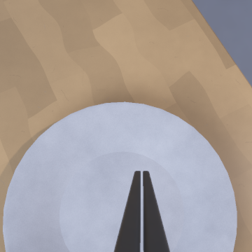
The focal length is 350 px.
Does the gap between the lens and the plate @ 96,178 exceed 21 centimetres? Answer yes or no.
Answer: Yes
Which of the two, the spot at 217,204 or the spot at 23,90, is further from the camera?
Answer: The spot at 23,90
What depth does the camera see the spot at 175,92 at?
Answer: 35.6 centimetres
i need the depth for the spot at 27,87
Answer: 35.6 centimetres
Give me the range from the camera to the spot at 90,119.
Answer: 32.5 centimetres
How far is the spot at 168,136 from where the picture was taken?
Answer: 32.5 centimetres
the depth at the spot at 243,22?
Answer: 113.8 centimetres
